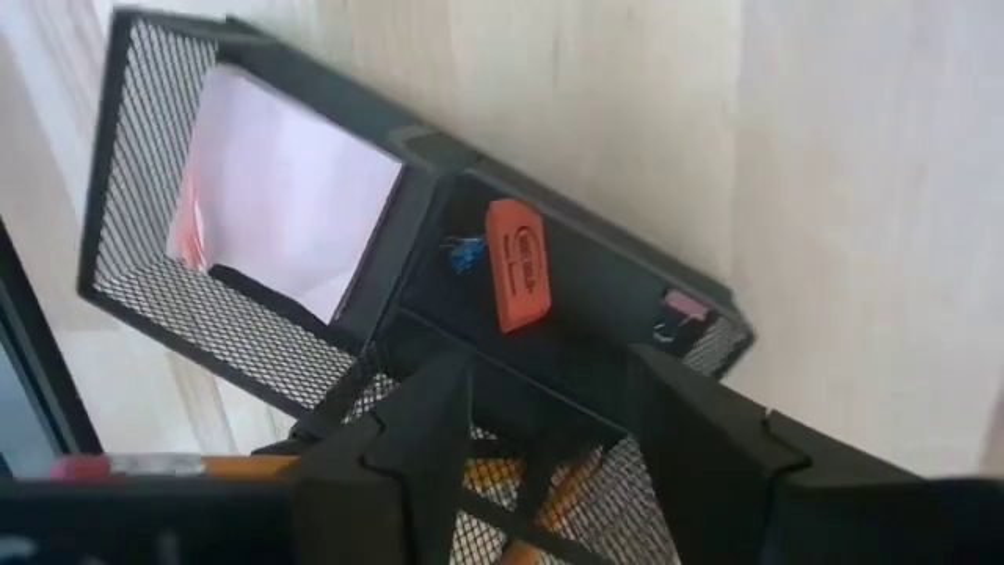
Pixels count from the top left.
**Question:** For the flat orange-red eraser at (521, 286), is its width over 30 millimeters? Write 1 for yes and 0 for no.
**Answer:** 0

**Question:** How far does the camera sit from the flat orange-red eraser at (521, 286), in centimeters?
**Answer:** 18.1 centimeters.

